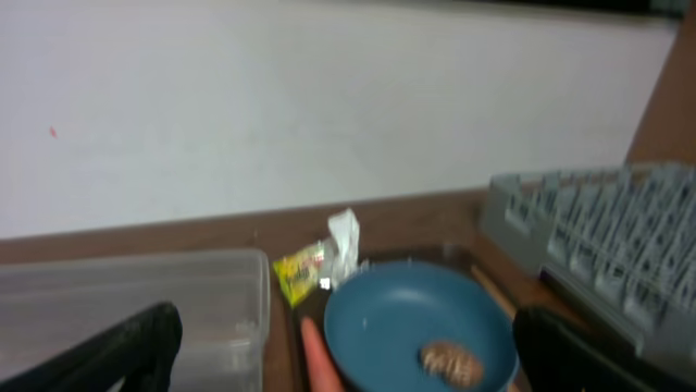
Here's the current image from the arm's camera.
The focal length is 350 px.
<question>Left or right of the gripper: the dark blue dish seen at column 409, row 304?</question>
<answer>Right</answer>
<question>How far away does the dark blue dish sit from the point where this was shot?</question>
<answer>17.8 in</answer>
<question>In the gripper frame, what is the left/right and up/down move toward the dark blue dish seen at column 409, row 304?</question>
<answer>3.0 in to the right; 9.9 in down</answer>
